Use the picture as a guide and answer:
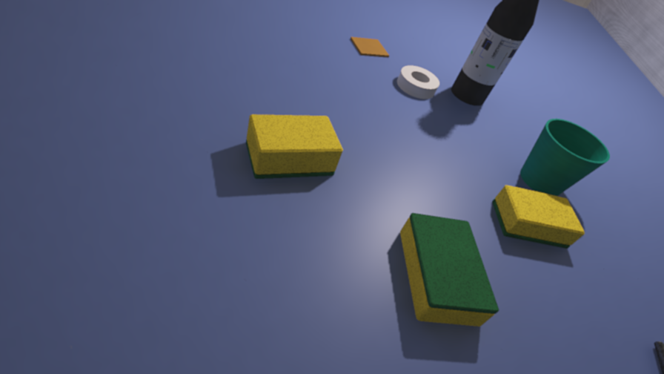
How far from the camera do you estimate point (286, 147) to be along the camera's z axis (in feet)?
1.323

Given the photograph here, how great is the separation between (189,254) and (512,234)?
1.138ft

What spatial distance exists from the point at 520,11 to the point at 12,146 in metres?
0.620

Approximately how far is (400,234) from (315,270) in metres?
0.105

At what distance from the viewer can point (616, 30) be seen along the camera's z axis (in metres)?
1.150

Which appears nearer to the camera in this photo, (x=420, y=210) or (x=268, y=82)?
(x=420, y=210)

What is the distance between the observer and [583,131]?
1.731ft

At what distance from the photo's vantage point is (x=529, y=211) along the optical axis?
0.449 m

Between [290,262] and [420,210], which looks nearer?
[290,262]

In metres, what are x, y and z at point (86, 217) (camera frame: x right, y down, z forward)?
(-0.208, 0.026, 0.338)

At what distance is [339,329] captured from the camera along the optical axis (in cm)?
32.9

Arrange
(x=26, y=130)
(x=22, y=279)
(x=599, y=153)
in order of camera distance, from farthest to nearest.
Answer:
(x=599, y=153)
(x=26, y=130)
(x=22, y=279)

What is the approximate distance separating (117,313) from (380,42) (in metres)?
0.614

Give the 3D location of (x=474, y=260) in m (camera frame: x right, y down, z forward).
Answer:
(0.135, 0.069, 0.376)

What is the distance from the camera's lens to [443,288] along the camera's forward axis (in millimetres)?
344

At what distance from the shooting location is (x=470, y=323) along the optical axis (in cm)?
35.9

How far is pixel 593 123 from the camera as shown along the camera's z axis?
2.387 ft

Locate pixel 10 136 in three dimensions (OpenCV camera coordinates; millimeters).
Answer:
(-302, -47, 375)

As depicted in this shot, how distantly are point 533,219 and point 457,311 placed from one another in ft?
0.555

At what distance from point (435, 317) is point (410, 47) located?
55.0 centimetres

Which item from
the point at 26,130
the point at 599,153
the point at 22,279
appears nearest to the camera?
the point at 22,279

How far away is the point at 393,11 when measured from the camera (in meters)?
0.851
